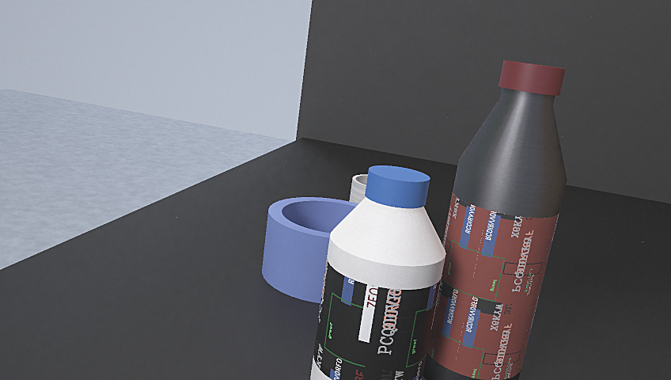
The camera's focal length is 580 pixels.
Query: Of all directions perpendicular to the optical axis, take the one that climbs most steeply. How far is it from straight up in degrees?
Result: 15
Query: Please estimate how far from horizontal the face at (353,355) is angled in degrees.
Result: 90
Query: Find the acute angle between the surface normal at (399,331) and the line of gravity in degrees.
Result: 90
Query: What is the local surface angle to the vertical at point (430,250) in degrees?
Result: 35
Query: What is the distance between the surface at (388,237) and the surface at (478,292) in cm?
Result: 6.3
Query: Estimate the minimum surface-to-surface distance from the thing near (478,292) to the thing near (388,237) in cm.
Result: 0.8
